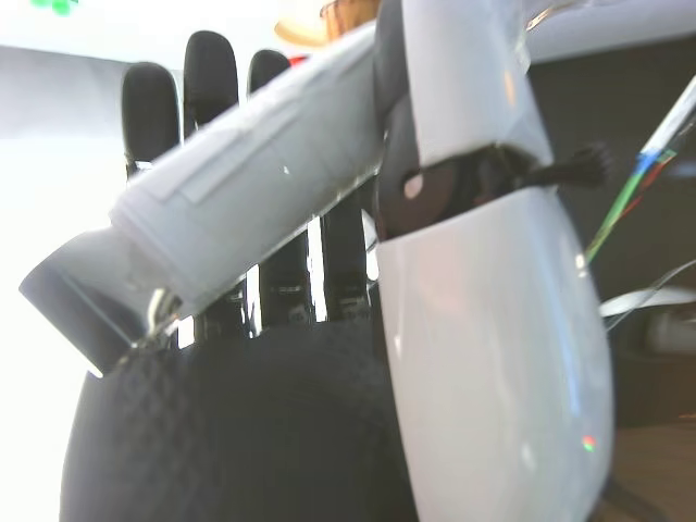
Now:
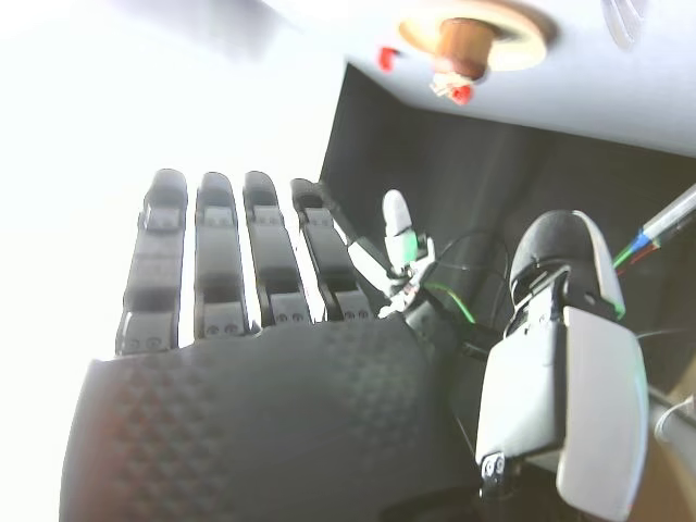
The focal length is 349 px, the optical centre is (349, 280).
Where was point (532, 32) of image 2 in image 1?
out of view
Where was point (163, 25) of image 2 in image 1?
[51, 120]
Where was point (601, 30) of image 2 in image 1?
out of view
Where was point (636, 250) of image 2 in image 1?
[645, 169]
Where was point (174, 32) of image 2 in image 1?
[66, 122]
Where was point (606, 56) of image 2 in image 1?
out of view
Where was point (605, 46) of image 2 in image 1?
out of view
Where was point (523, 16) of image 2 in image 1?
out of view
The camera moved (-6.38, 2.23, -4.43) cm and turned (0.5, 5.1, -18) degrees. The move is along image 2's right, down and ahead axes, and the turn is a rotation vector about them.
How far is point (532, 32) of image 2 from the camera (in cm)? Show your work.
Same point in image 1: out of view, so can't triangulate
Estimated depth ≈ 27.1 cm
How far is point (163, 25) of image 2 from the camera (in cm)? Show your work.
Same point in image 1: (51, 120)
Lens distortion: too large to triangulate
Estimated depth ≈ 34.2 cm
